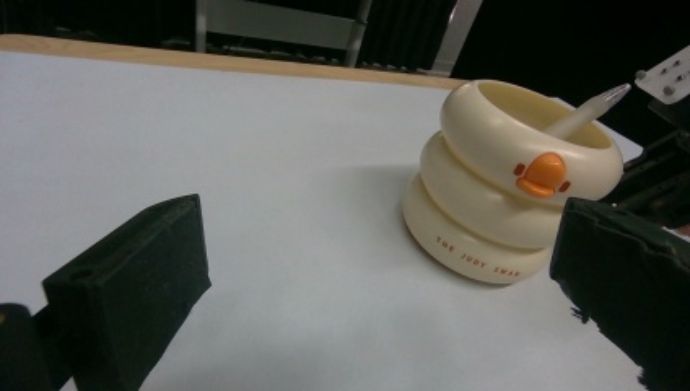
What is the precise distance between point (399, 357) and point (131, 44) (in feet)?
5.825

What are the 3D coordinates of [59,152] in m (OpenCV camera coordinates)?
(-0.176, -0.027, 0.216)

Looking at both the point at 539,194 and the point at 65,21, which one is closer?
the point at 539,194

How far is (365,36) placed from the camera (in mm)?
2407

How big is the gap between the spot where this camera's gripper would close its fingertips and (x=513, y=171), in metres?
0.094

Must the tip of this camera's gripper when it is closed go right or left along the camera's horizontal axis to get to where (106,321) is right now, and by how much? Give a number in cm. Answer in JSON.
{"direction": "left", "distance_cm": 4.7}

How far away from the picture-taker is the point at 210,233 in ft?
0.650

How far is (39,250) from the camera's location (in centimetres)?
16.4

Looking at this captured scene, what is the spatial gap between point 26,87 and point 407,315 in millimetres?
311

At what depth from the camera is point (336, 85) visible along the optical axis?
0.418 meters

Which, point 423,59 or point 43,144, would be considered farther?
point 423,59

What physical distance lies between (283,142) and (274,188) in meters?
0.062

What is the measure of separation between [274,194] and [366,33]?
2429mm

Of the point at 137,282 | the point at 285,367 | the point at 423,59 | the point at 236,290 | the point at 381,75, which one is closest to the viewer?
the point at 137,282

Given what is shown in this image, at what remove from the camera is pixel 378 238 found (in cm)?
23.1

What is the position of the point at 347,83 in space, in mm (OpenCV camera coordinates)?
(3, -137, 431)

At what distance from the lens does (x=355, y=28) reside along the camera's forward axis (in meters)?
1.769

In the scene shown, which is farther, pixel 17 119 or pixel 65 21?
pixel 65 21

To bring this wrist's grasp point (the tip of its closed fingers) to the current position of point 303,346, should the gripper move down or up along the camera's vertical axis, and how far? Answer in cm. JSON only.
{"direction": "down", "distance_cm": 6.1}

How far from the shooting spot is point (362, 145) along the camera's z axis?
32.1 centimetres

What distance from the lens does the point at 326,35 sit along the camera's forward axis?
5.807 ft

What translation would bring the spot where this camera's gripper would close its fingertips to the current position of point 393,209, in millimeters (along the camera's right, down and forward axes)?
(25, 2, 146)

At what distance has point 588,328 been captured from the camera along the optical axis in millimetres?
217

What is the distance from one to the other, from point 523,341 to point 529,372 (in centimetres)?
1.8

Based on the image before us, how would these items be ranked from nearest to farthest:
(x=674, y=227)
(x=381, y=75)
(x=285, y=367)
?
(x=285, y=367) → (x=674, y=227) → (x=381, y=75)

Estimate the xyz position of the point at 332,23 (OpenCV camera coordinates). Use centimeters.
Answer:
(-6.1, -85.1, 174.0)

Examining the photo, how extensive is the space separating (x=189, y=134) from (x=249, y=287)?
144 mm
